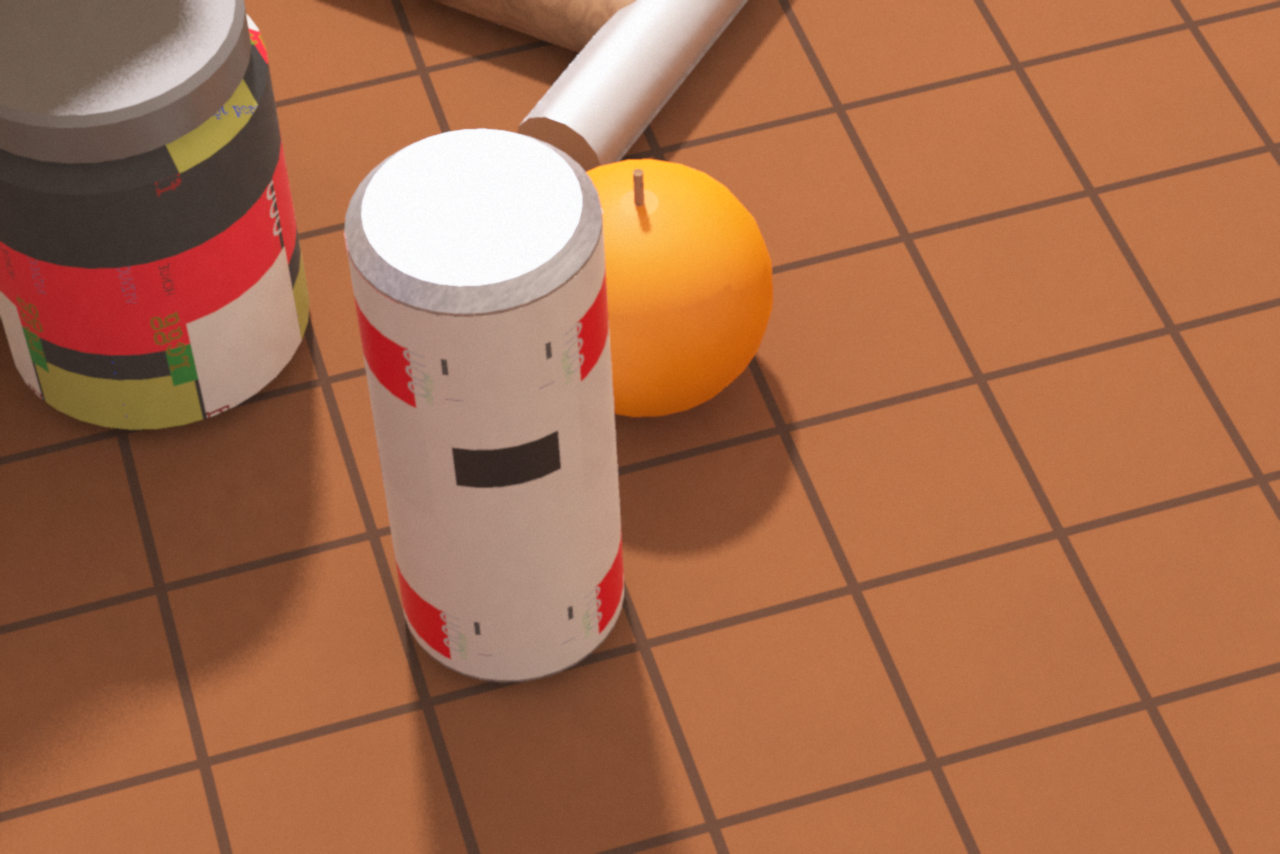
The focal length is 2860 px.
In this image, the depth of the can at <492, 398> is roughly 590 millimetres.
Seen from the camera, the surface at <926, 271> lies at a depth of 754 millimetres.
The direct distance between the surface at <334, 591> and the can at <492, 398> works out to 118 millimetres.
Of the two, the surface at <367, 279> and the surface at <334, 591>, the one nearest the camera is the surface at <367, 279>.
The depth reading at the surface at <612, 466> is 638 millimetres.
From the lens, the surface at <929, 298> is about 747 millimetres away.
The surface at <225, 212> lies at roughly 678 millimetres from the camera.
